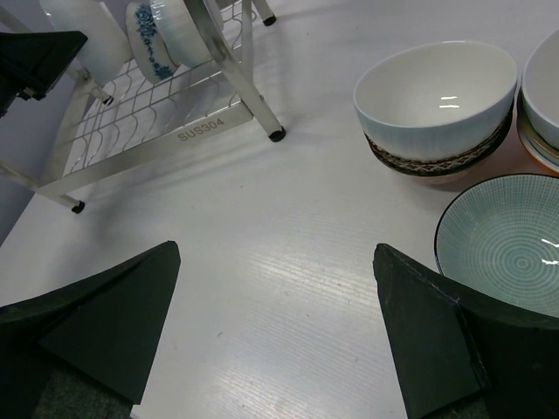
Question: Relative to where the hand is now, is the small white bowl at (433,99) left or right?
Answer: Right

Question: how far till the fingertips are even with the teal bowl at (498,231)
Answer: 7.6 cm

Question: How much do the fingers need to go left or right to get in line with the teal bowl at (498,231)?
Answer: 17.0 cm right

